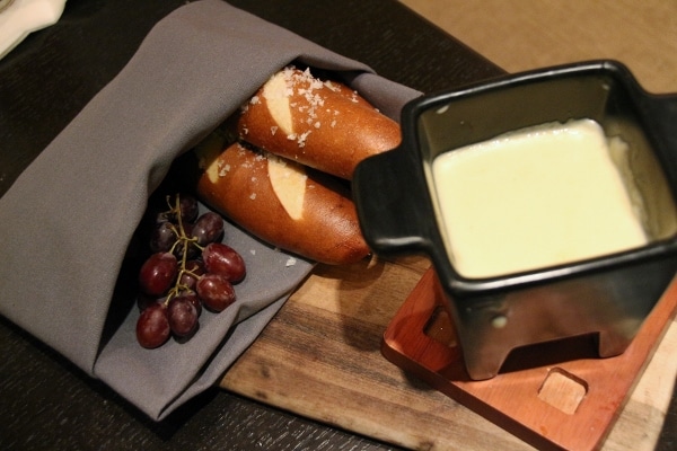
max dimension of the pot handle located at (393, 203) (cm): 4.2
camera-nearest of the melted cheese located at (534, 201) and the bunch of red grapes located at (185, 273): melted cheese
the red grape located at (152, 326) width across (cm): 1.7
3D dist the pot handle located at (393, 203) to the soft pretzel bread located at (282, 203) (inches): 5.3
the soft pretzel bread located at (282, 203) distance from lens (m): 0.575
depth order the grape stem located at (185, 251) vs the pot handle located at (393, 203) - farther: grape stem
